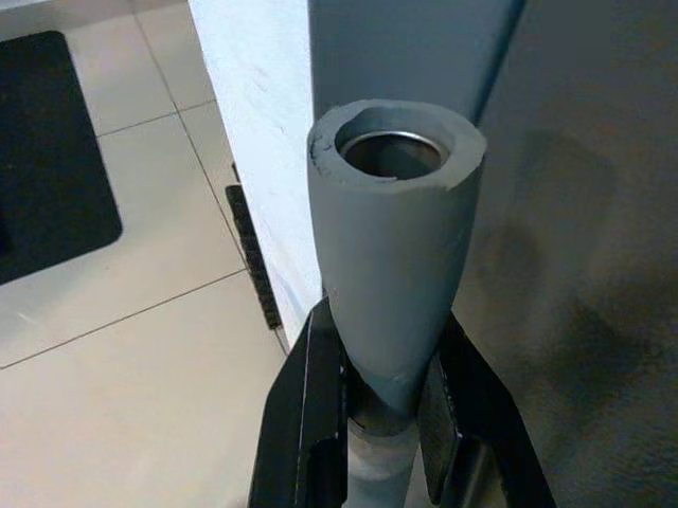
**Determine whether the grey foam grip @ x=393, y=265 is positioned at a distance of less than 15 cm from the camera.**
yes

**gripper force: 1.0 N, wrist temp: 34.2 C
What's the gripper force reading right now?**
The gripper force reads 1.0 N.

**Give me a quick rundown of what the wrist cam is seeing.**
Two black gripper jaws are around a grey tubular piece with a hollow, metal-lined end facing the camera. Behind it are a white surface and a dark grey panel. Pale tiled floor and a black mat show on the left.

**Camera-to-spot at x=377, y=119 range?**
The spot at x=377, y=119 has a depth from the camera of 6.6 cm.

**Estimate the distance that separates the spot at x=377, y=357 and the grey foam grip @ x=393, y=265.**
The distance from the spot at x=377, y=357 to the grey foam grip @ x=393, y=265 is 1.9 cm.

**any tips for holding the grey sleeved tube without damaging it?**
Grip gently; avoid denting the sleeve.

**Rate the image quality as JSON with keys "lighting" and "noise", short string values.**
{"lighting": "uneven, bright on the left and dim on the right", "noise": "visible grain in the dark areas"}

